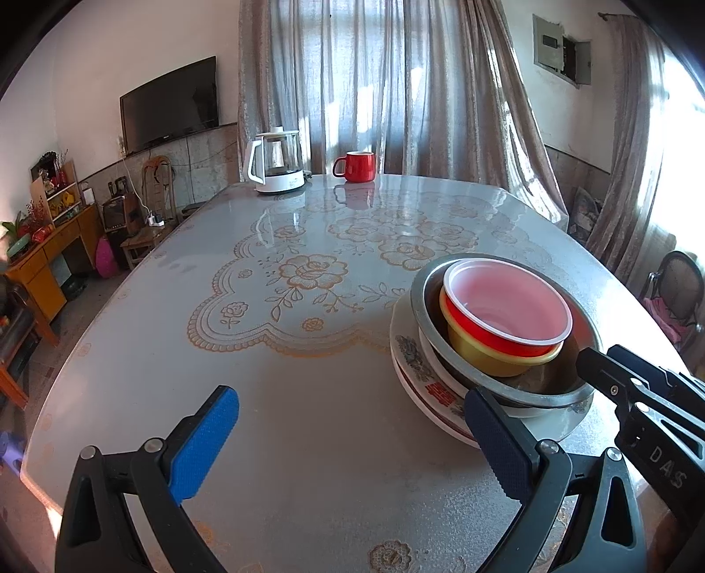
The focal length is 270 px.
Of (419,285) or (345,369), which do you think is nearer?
(419,285)

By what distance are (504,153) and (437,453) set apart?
1.898 meters

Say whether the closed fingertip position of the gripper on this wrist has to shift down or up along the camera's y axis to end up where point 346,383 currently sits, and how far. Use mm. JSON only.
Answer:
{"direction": "down", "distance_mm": 27}

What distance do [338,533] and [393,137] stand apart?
6.528 ft

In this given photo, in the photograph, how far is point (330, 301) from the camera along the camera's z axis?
0.300m

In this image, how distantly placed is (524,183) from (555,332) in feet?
6.227

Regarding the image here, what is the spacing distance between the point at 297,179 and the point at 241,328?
51.5cm

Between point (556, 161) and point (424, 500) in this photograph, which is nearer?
point (424, 500)

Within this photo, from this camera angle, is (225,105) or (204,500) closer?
(204,500)

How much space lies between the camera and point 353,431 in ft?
0.603

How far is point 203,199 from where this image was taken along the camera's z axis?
1847 mm

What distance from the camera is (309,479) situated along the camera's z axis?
6.09 inches

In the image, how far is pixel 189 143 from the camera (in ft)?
5.049

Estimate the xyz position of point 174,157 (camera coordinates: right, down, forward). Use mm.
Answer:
(-1418, -1210, 1574)

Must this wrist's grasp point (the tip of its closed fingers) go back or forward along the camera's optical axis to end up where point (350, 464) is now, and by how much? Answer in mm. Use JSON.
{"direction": "forward", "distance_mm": 33}

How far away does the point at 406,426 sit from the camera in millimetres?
186

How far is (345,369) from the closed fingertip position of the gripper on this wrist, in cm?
10.0

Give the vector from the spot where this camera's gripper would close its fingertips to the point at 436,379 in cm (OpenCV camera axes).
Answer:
(5.8, 1.3, 4.0)

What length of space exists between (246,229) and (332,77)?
5.187 feet

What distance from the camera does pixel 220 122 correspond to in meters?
1.466

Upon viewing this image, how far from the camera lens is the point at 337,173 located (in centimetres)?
73.2

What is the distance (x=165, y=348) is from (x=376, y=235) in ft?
1.152

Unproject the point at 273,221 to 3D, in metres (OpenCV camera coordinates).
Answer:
(-0.149, -0.165, 0.487)

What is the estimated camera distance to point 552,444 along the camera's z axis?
0.191ft

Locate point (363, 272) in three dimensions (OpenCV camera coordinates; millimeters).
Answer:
(16, -45, 346)

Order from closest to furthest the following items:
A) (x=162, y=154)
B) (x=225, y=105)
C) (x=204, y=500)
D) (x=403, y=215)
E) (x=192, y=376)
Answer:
(x=204, y=500), (x=192, y=376), (x=403, y=215), (x=225, y=105), (x=162, y=154)

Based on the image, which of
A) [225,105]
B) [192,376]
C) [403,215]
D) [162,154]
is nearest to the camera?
[192,376]
